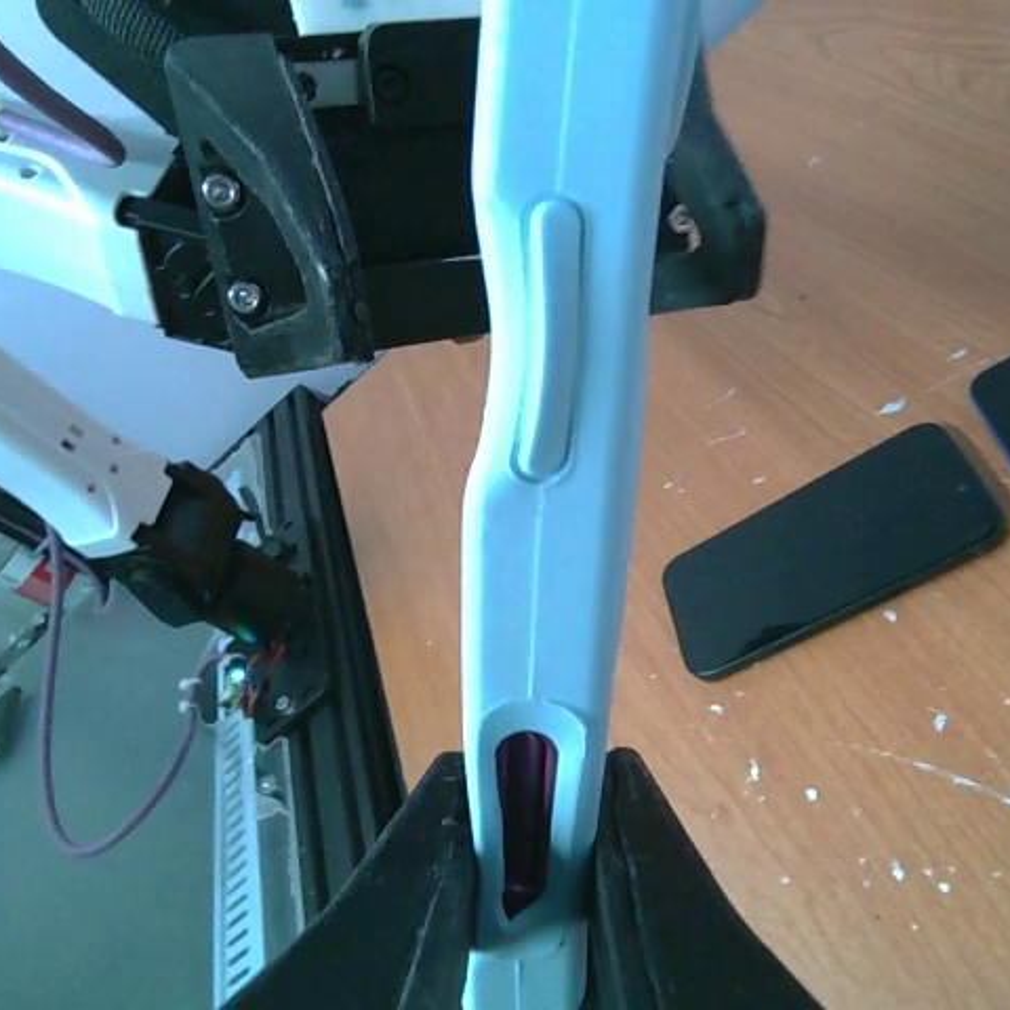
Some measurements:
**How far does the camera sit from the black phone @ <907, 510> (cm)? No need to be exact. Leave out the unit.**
35

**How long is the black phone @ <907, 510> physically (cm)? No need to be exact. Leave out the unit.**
14

